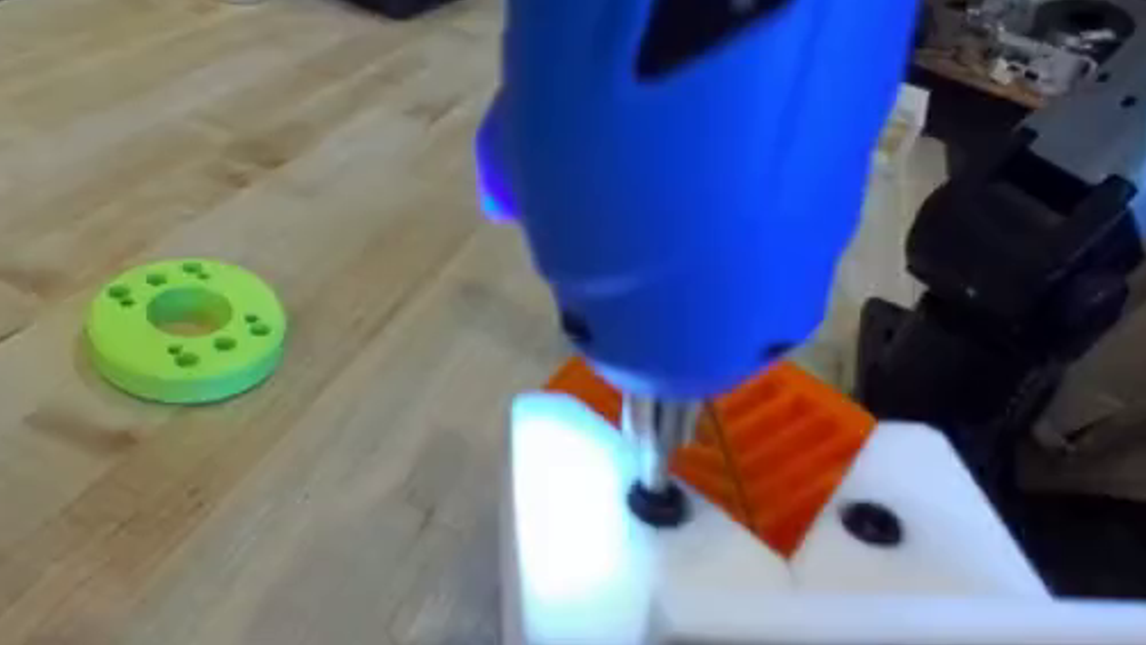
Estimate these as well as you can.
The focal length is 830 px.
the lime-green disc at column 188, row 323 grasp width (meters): 0.086
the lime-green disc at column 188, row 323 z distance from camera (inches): 15.9
